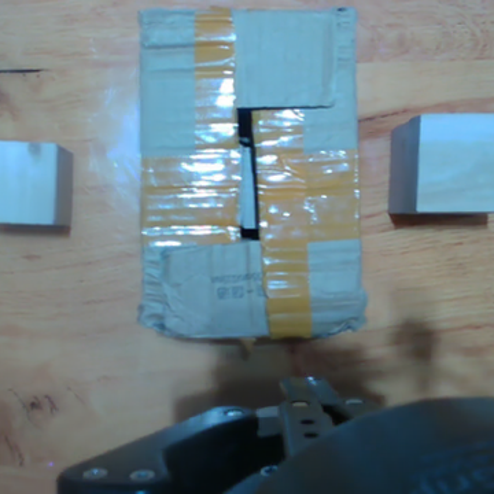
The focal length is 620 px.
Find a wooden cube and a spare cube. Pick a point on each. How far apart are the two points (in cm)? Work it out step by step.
Wooden cube: at (457, 163), depth ≈ 36.5 cm
Spare cube: at (22, 184), depth ≈ 38.1 cm
Difference in the image plane ≈ 26.0 cm
Depth difference = 38.1 - 36.5 = 1.6 cm
Distance = sqrt(difference in the image plane^2 + depth difference^2) = sqrt(26.0^2 + 1.6^2) = 26.0 cm
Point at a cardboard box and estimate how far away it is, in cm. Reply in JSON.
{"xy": [247, 179], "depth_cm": 31.5}
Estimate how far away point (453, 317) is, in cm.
42.7
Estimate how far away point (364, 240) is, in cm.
42.6
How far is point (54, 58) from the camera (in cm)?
42.6
